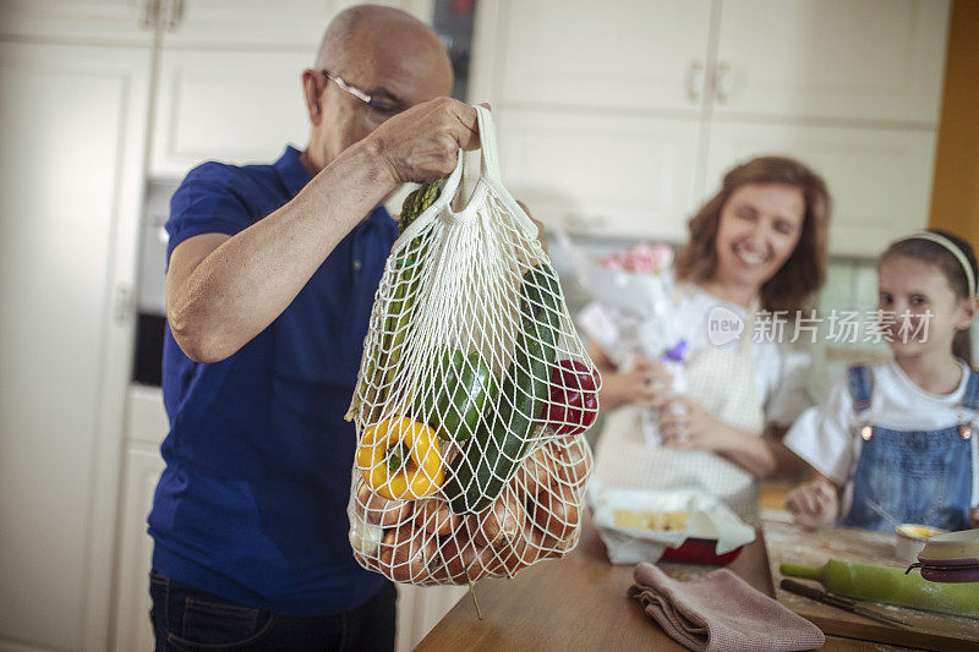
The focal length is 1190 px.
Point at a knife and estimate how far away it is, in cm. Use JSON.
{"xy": [840, 602], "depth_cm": 171.4}
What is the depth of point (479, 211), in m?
1.508
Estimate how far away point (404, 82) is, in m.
1.743
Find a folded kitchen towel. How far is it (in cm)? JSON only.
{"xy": [720, 612], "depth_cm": 163.8}
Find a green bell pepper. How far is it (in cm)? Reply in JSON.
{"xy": [458, 395], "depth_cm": 144.1}
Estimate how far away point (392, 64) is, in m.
1.741
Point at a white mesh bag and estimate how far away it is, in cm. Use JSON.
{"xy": [469, 396], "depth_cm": 143.8}
